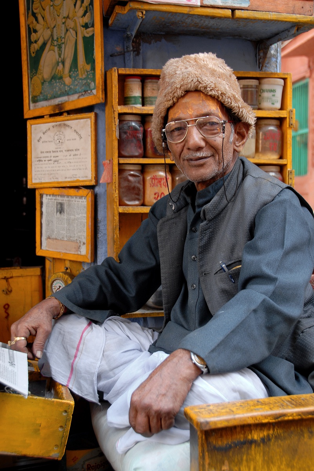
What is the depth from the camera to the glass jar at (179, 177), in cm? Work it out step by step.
Edge pixels: (172, 165), (183, 182)
Real span across the line of sight ≈ 11.4 cm
Apparent span = √((183 - 172)² + (182 - 165)²) = 20 px
Focal length ≈ 440 px
Depth = focal length · real span / apparent span = 440 · 11.4 / 20 = 250.8 cm
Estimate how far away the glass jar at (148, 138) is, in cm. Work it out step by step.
Edge pixels: (151, 115), (152, 157)
Real span across the line of sight ≈ 24.4 cm
Apparent span = √((152 - 151)² + (157 - 115)²) = 42 px
Depth = focal length · real span / apparent span = 440 · 24.4 / 42 = 255.6 cm
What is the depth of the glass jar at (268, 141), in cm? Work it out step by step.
Edge pixels: (269, 118), (268, 158)
Real span across the line of sight ≈ 23.8 cm
Apparent span = √((269 - 268)² + (158 - 118)²) = 40 px
Depth = focal length · real span / apparent span = 440 · 23.8 / 40 = 261.8 cm
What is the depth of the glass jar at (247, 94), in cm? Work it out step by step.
Edge pixels: (253, 79), (253, 109)
Real span across the line of sight ≈ 17.4 cm
Apparent span = 109 - 79 = 30 px
Depth = focal length · real span / apparent span = 440 · 17.4 / 30 = 255.2 cm
